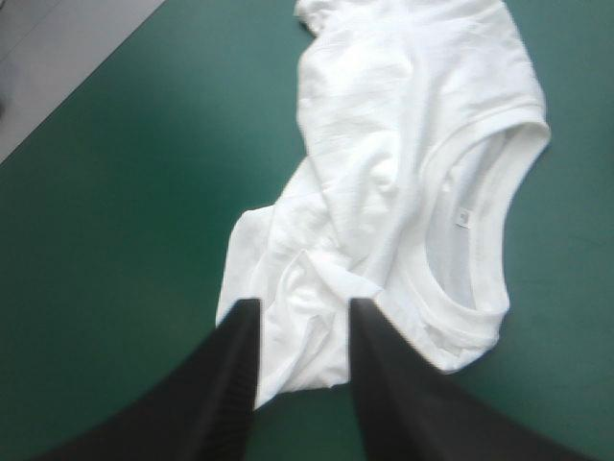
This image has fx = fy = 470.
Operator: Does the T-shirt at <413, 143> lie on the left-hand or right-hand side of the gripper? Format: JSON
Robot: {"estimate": "right"}
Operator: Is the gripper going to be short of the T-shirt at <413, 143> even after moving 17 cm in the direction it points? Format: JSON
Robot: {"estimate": true}
